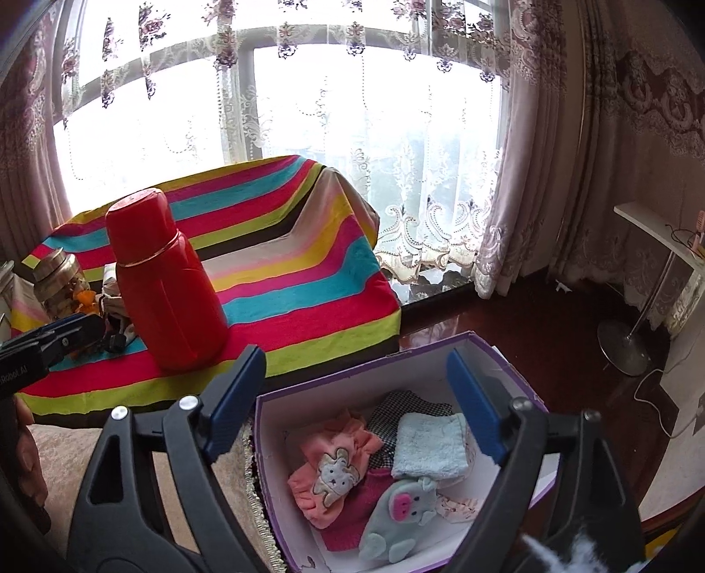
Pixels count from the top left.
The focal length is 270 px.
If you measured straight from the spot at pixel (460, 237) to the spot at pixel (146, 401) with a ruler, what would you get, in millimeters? It comes to 1318 millimeters.
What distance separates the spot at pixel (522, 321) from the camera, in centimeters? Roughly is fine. That's 118 centimeters.
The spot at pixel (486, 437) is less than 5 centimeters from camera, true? No.
